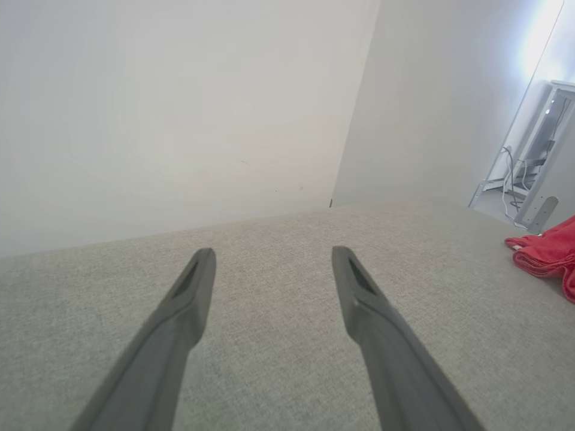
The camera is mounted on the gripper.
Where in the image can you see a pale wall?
(123, 120)
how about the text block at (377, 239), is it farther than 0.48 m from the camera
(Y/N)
I can't spot any text block.
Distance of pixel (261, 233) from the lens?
0.307 m
